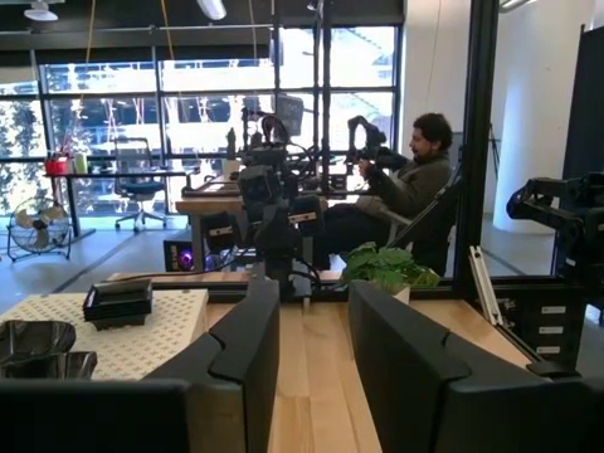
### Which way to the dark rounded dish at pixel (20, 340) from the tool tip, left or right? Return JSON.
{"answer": "left"}

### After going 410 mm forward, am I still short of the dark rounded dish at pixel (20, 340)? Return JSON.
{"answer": false}

